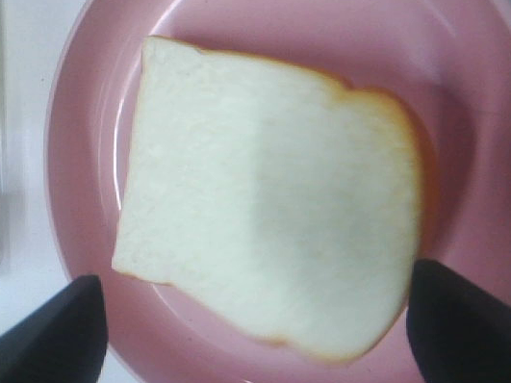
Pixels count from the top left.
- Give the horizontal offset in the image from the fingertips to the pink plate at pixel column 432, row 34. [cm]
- right: 6.4 cm
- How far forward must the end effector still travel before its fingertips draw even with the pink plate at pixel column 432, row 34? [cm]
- about 6.7 cm
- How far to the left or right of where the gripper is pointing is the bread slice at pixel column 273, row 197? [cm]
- right: 1.1 cm
